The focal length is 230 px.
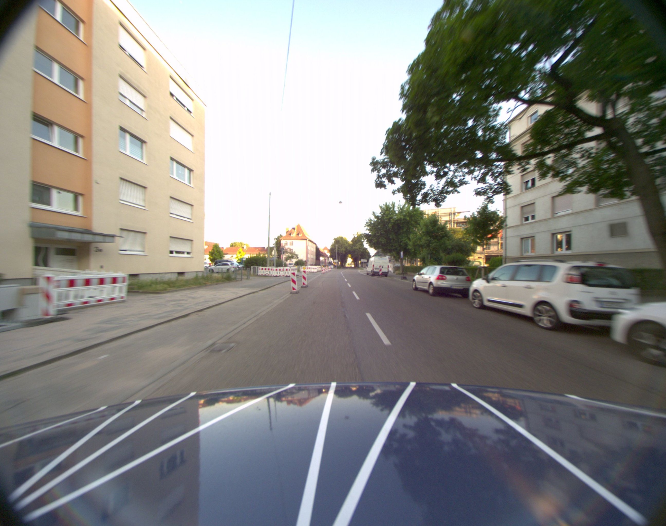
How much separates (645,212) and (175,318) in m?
14.7

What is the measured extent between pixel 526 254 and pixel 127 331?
28533 millimetres

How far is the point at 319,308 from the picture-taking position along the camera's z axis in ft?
29.9

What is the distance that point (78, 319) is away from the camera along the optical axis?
693cm

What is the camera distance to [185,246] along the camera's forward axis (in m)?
17.8

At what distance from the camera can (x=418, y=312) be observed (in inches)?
311

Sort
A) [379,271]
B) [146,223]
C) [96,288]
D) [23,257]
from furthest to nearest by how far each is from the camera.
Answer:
1. [379,271]
2. [146,223]
3. [23,257]
4. [96,288]

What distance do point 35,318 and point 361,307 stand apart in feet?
31.0

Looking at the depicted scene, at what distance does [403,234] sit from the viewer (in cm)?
3328

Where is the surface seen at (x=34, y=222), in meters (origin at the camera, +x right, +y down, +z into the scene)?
(-12.08, -1.73, 9.44)

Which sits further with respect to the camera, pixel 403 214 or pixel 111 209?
pixel 403 214

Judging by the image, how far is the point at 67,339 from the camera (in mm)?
5039

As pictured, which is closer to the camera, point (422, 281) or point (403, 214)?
point (422, 281)

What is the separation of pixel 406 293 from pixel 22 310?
13.9 metres

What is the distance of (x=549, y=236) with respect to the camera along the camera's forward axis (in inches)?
763

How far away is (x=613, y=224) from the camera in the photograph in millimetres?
14932

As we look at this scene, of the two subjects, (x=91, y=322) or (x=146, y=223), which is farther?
(x=146, y=223)

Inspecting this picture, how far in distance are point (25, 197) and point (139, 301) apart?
554 centimetres

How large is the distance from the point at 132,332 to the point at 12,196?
862 centimetres

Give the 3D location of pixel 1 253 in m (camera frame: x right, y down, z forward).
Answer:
(-11.88, -0.42, 8.35)

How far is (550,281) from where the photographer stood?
5.32 m

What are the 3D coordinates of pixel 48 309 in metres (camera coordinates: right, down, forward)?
(-7.08, 1.08, 5.80)

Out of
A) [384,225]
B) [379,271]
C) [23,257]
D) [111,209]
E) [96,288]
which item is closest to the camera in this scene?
[96,288]
